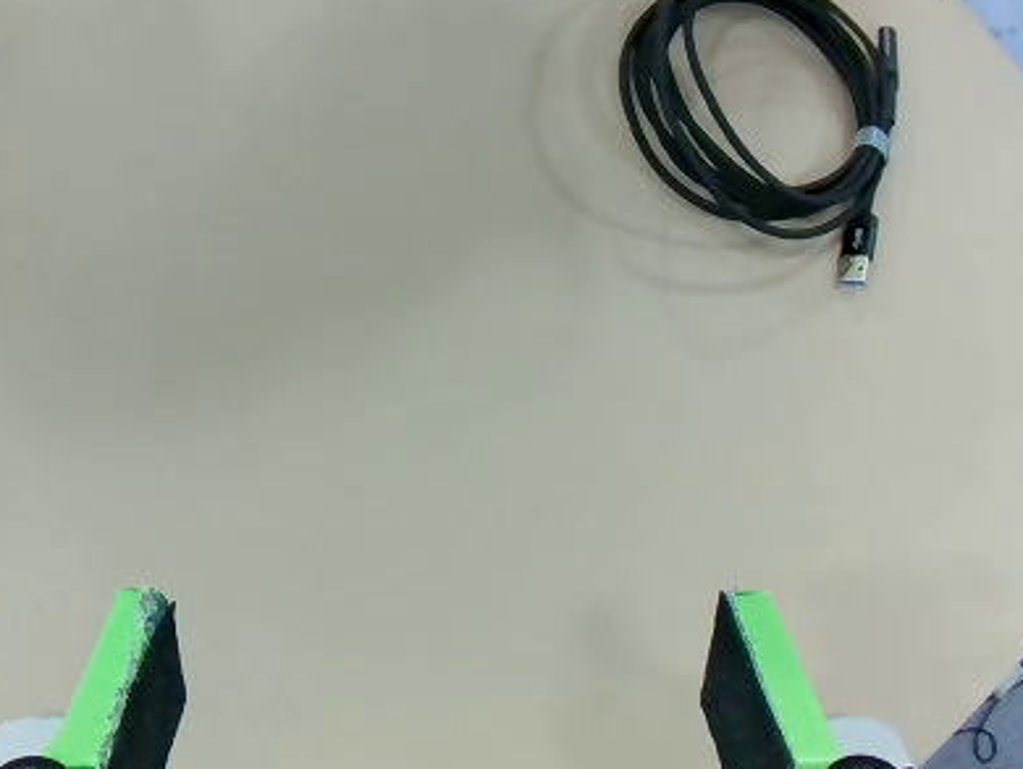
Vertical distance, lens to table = 14.3 in
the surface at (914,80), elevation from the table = 0.0 in
